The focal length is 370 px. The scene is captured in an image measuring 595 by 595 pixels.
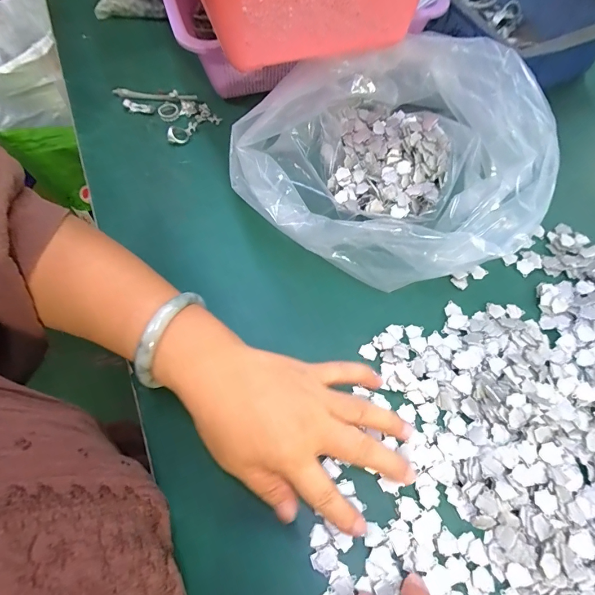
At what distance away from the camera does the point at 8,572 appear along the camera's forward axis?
0.457 ft

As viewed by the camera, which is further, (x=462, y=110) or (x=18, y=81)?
(x=18, y=81)

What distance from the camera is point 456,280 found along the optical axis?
0.341 metres

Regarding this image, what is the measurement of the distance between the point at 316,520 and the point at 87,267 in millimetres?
227

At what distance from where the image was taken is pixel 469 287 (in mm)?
339

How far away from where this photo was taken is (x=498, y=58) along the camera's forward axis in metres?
0.317

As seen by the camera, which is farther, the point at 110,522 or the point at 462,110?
the point at 462,110

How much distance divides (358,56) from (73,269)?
1.020 ft

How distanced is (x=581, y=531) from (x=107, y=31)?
2.517 ft

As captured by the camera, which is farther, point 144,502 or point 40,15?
point 40,15

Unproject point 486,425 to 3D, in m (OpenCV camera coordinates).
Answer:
(0.141, 0.095, 0.278)

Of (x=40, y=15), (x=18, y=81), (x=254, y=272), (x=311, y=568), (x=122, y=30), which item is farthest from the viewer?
(x=40, y=15)

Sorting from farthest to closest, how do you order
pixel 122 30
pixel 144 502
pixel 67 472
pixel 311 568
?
pixel 122 30 > pixel 311 568 > pixel 144 502 > pixel 67 472

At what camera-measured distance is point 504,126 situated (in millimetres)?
331

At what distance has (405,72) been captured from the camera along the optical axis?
0.382 meters

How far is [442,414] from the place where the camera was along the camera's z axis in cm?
28.6

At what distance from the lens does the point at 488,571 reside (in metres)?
0.241

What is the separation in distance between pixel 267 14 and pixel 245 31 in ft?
0.095

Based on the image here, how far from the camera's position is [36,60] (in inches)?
23.74

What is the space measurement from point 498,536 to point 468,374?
108 mm

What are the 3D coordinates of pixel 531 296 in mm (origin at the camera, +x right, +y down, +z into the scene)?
(211, -1, 335)

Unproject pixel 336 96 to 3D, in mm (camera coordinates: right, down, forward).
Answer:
(39, -198, 367)

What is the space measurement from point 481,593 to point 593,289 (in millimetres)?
262
